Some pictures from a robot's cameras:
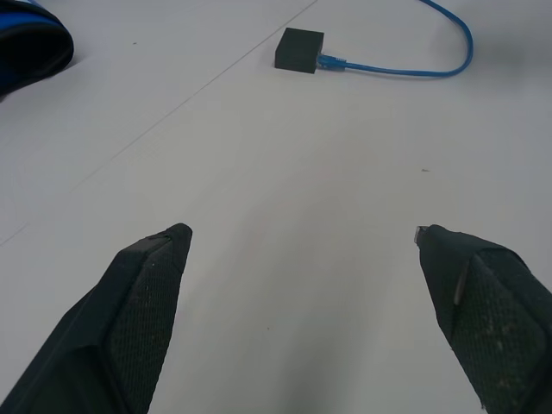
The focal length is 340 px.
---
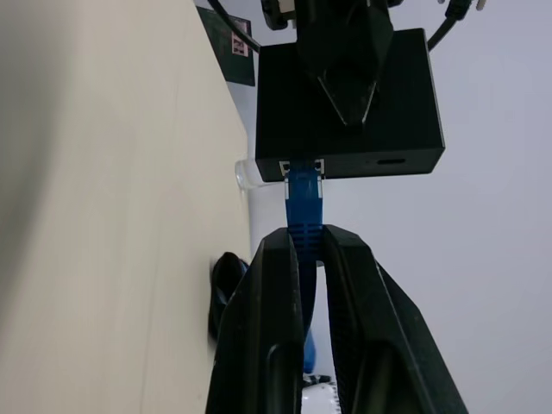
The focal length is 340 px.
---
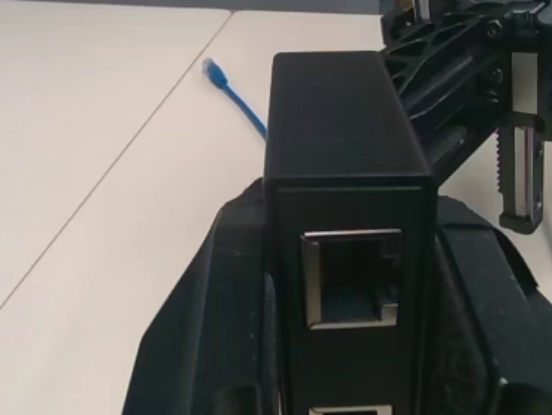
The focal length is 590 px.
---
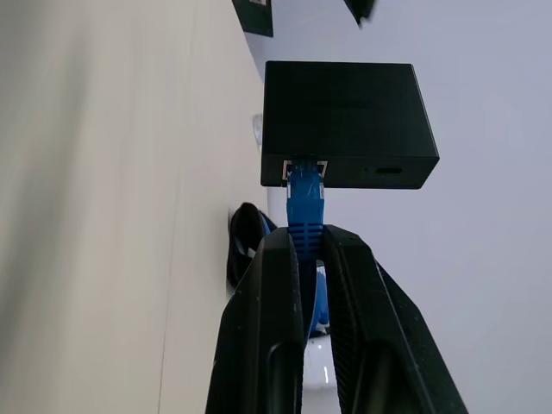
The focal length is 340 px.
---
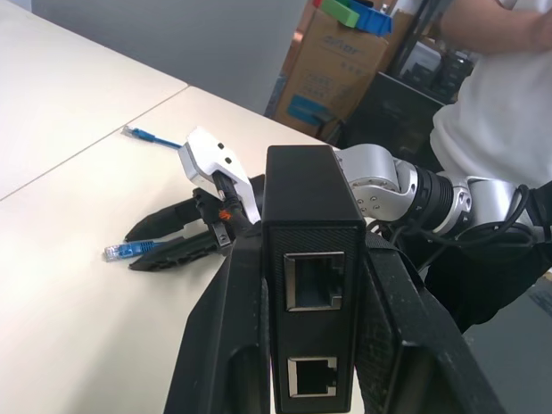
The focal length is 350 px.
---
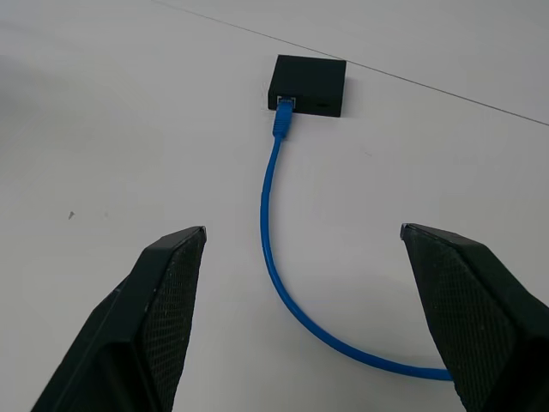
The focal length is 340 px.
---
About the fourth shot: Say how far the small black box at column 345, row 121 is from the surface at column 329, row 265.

Approximately 5.0 centimetres.

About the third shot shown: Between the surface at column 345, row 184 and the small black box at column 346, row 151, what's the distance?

Approximately 0.7 centimetres.

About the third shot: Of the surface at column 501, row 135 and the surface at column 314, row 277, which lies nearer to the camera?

The surface at column 314, row 277.

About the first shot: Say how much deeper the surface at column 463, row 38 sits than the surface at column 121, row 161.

That's about 9.8 centimetres.

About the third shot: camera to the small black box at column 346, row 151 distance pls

Depth: 7.5 centimetres.

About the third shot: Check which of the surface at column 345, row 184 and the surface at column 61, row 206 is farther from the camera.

I'd go with the surface at column 61, row 206.

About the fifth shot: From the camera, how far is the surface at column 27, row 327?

The depth is 23.3 centimetres.

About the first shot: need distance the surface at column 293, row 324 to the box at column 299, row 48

About 25.6 centimetres, straight-line.

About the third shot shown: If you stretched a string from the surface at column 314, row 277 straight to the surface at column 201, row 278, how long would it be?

Best guess: 1.5 centimetres.

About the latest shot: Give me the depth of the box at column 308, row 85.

26.8 centimetres, roughly.

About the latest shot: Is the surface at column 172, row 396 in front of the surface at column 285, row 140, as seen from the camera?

yes

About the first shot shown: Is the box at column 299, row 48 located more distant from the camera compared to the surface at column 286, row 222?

yes

